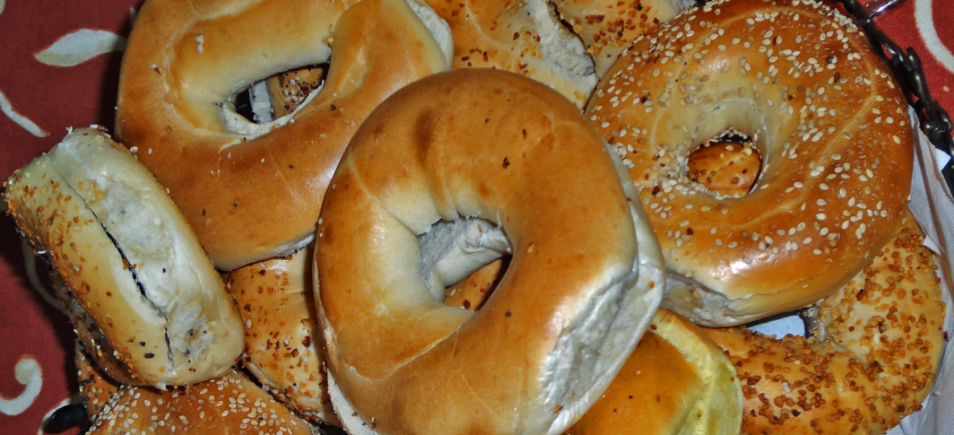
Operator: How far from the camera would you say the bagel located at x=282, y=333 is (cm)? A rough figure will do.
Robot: ~28 centimeters
